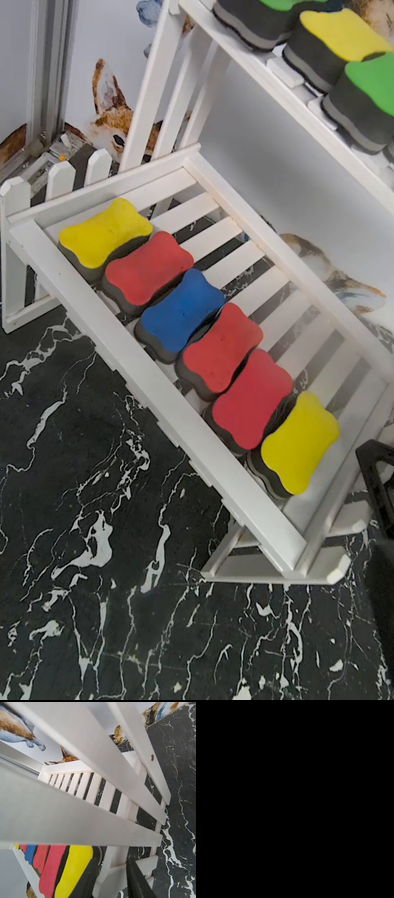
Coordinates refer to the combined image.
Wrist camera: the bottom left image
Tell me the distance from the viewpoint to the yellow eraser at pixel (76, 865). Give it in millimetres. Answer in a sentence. The z-distance from the camera to the yellow eraser at pixel (76, 865) is 128 mm.
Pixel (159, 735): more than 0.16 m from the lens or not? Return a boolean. true
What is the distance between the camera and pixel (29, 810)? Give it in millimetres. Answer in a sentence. Relative to the camera, pixel (29, 810) sits at a depth of 49 mm.
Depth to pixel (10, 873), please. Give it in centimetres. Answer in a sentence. In this image, the depth of pixel (10, 873) is roughly 40.6 cm.
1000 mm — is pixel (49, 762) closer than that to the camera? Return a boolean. true
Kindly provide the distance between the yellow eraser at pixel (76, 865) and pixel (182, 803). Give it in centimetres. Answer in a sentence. The vector from the yellow eraser at pixel (76, 865) to pixel (182, 803) has a length of 20.7 cm.
